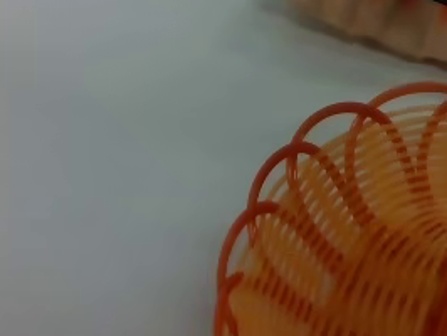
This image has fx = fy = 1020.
Which object, the spot at pixel x=427, y=74 or the spot at pixel x=322, y=244, has more distance to the camera? The spot at pixel x=427, y=74.
The basket @ x=316, y=321 to the spot at pixel x=140, y=220, how far? Give it in millimetres. About 85mm.
Q: distance between the spot at pixel x=240, y=127 and the spot at pixel x=51, y=115? Give it in millimetres. About 73mm.
